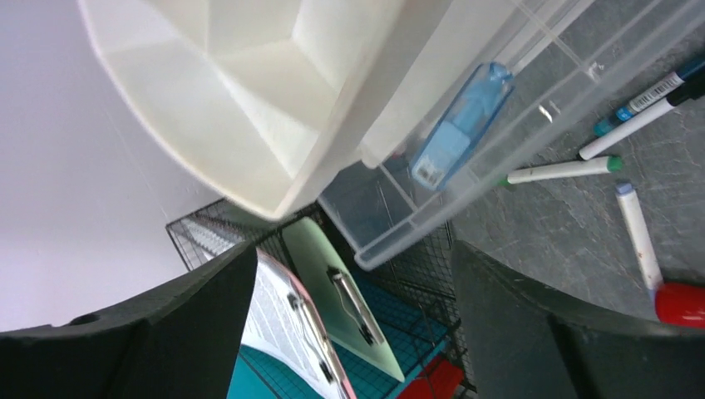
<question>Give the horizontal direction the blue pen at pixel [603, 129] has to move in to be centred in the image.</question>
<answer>left</answer>
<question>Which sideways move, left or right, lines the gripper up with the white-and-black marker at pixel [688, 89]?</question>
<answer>right</answer>
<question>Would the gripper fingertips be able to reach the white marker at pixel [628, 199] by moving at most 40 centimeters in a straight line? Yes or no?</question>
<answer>Yes</answer>
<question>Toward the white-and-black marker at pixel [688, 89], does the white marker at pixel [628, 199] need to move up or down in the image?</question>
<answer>up</answer>
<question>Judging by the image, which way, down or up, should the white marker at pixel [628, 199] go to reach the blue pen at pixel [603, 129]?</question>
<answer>up</answer>
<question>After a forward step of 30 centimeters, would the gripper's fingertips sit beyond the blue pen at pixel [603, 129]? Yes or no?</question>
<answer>Yes</answer>
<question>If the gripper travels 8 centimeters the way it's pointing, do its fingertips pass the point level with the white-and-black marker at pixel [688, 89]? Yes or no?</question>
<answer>No</answer>
